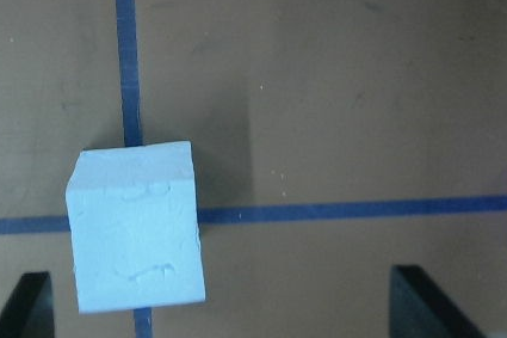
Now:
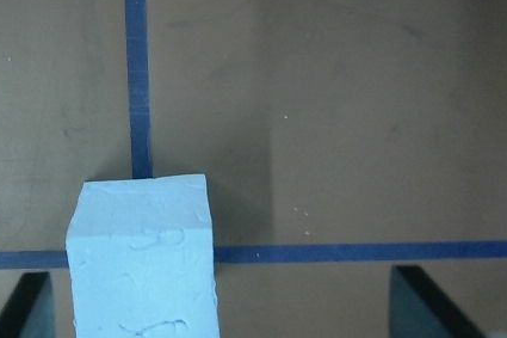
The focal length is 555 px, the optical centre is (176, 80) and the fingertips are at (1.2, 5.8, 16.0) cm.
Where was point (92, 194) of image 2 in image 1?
[88, 159]
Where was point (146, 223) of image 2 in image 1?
[136, 178]
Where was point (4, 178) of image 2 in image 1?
[8, 149]
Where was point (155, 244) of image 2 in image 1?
[144, 195]
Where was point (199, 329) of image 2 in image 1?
[185, 272]
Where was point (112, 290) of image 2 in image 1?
[107, 238]
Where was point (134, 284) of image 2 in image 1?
[126, 232]
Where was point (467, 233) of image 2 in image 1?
[429, 191]
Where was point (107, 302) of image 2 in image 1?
[103, 249]
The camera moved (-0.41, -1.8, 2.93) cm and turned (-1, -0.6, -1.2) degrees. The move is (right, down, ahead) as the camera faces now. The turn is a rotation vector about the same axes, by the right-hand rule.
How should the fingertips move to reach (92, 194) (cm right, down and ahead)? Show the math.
Same point in image 1: (88, 159)
Lens distortion: small
With the camera's turn undone = (88, 159) rotated by (1, 0.6, 1.2) degrees = (93, 147)
Disparity in y = 147 - 194 = -47 px
Pixels from centre = 147 - 80 = 67 px
Depth = (focal length * move down - pixels from centre * move ahead) / disparity = (555 * (-1.8) - 67 * 2.93) / (-47) = (-999 - 196.31) / (-47) = -1195.31 / (-47) = 25.4 cm
Right of the camera = (x - centre x) * depth / focal length = (92 - 176) * 25.4 / 555 = -3.8 cm
Down from the camera = (y - centre y) * depth / focal length = (194 - 80) * 25.4 / 555 = 5.2 cm
Offset = (right, down, depth) - fingertips = (-3.8, 5.2, 25.4) - (1.2, 5.8, 16.0) = (-5.0, -0.6, 9.4) cm
Is that point where the fingertips would close? no
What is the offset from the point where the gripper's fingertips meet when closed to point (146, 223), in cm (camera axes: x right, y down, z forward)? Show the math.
Same point in image 1: (136, 178)
Lens distortion: small
With the camera's turn undone = (136, 178) rotated by (1, 0.6, 1.2) degrees = (140, 167)
Disparity in y = 167 - 223 = -56 px
Pixels from centre = 167 - 80 = 87 px
Depth = (focal length * move down - pixels from centre * move ahead) / disparity = (555 * (-1.8) - 87 * 2.93) / (-56) = (-999 - 254.91) / (-56) = -1253.91 / (-56) = 22.4 cm
Right of the camera = (x - centre x) * depth / focal length = (146 - 176) * 22.4 / 555 = -1.2 cm
Down from the camera = (y - centre y) * depth / focal length = (223 - 80) * 22.4 / 555 = 5.8 cm
Offset = (right, down, depth) - fingertips = (-1.2, 5.8, 22.4) - (1.2, 5.8, 16.0) = (-2.4, 0.0, 6.4) cm
Is that point where the fingertips would close? no
